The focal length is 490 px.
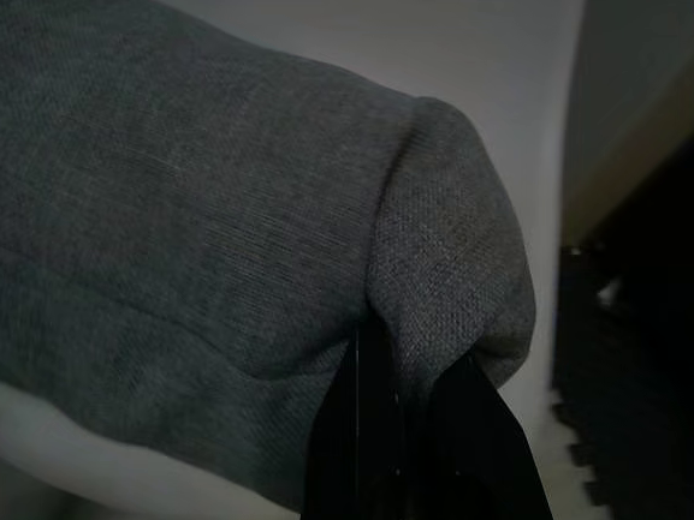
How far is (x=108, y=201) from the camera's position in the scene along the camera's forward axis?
4.15 inches

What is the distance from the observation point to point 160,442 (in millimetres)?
108

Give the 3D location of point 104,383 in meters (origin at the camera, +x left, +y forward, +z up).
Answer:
(0.052, 0.106, -0.027)

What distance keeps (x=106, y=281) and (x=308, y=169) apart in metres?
0.050

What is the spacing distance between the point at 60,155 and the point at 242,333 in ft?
0.193

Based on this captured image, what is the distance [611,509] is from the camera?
768mm

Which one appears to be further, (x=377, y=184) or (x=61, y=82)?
(x=61, y=82)

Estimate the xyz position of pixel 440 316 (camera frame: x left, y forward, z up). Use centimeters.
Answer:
(-1.6, 8.3, -1.0)

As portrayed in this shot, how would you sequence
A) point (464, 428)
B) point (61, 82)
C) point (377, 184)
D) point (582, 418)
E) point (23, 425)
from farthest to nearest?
point (582, 418)
point (23, 425)
point (61, 82)
point (377, 184)
point (464, 428)

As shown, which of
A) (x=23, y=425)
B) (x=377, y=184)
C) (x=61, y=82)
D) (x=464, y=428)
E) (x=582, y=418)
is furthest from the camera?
(x=582, y=418)

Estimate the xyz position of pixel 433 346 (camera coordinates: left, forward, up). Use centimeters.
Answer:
(-1.5, 8.1, -1.4)

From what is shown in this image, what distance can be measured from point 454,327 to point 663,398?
94.6cm

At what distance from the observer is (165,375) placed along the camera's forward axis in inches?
4.02

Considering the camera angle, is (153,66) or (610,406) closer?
(153,66)

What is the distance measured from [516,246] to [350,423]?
0.052 meters

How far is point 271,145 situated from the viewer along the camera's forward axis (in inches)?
4.02

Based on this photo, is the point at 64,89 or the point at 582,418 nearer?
the point at 64,89

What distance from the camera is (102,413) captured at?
108mm

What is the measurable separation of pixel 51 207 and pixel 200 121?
0.038 meters

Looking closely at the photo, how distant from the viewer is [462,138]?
0.103 m

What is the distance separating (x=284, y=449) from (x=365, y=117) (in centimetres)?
7.1

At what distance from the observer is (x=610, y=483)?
781mm

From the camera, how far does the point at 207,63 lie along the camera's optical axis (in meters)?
0.115
